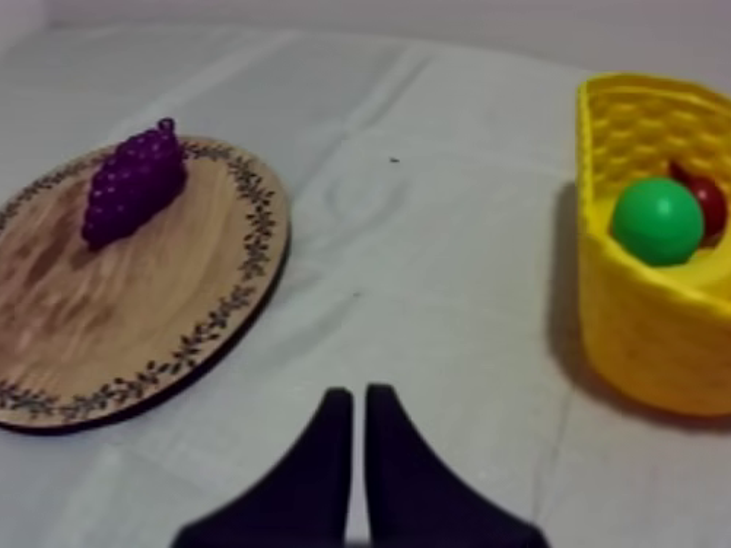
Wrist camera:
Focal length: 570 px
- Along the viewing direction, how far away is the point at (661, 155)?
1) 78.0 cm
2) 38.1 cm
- 2)
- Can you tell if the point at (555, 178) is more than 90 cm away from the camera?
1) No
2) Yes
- 1)
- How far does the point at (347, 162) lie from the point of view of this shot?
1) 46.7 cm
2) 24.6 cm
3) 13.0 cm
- 1)
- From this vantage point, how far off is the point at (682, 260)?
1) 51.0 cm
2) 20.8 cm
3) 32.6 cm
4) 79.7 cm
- 3)
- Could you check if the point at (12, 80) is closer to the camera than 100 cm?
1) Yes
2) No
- 1)
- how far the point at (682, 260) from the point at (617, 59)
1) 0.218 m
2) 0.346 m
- 2)
